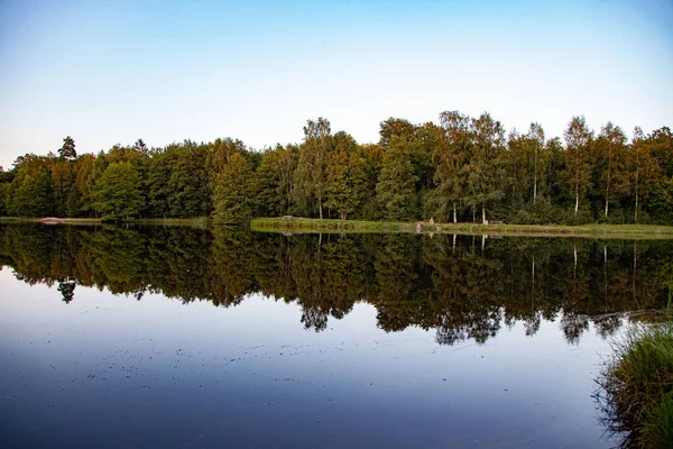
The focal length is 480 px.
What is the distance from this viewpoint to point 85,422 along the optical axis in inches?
279

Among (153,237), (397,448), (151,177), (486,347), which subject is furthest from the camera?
(151,177)

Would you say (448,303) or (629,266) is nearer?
(448,303)

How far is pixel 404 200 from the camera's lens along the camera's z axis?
212ft

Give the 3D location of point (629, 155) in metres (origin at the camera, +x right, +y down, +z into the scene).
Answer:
(36.58, -8.60, 59.62)

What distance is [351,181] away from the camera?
68.6 meters

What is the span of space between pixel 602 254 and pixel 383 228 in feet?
99.3

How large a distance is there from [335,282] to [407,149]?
49105 millimetres

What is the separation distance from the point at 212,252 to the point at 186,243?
8.26 metres

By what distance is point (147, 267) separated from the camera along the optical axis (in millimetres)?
23250

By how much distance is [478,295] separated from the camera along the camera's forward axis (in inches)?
684

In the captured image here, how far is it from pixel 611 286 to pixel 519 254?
38.5ft

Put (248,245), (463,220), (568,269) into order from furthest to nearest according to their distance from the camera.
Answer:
1. (463,220)
2. (248,245)
3. (568,269)

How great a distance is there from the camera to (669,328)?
27.1ft

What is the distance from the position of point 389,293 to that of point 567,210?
50491 millimetres

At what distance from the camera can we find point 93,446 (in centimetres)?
640

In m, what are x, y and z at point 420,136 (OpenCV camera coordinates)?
(13.88, -14.63, 79.44)

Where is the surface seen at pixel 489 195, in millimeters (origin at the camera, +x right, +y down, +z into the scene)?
(17722, -3311, 55344)

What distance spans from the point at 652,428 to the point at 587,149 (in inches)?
2418

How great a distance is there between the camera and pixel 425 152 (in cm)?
7350

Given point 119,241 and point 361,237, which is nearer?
point 119,241

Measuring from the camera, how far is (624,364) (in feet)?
27.0

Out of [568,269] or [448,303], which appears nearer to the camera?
[448,303]
